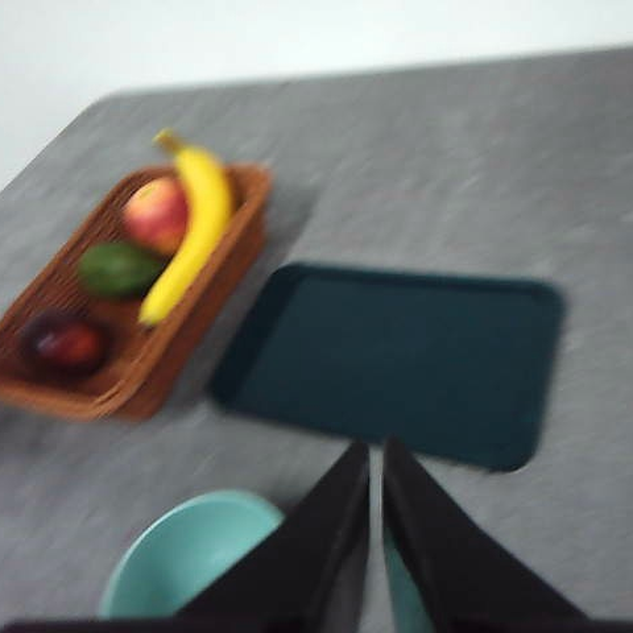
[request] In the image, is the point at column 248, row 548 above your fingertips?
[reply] No.
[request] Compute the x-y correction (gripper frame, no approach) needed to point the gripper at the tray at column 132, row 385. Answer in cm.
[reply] Shift 17.8 centimeters left and 13.6 centimeters down.
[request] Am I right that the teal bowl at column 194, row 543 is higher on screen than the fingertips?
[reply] No.
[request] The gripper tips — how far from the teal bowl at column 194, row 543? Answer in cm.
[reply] 31.1 centimeters from the fingertips.
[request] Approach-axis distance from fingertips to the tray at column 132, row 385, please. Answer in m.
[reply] It's 0.288 meters.
